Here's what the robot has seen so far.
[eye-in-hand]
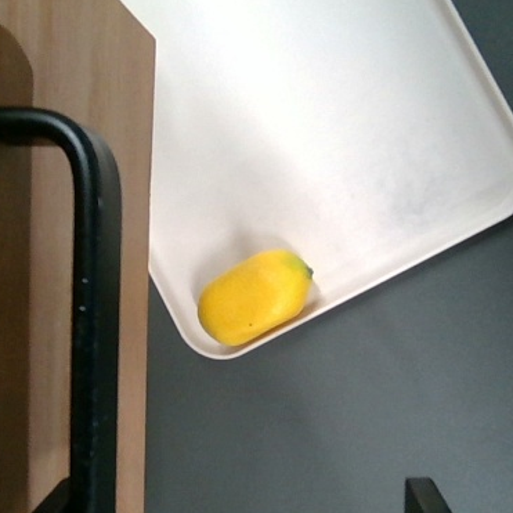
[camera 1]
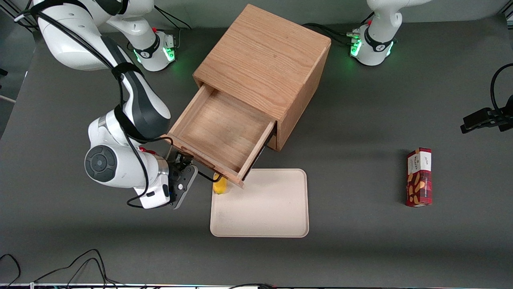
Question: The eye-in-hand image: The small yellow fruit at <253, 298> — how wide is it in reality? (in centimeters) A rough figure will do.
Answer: 5 centimeters

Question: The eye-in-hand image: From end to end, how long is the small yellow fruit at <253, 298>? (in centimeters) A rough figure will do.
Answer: 8 centimeters

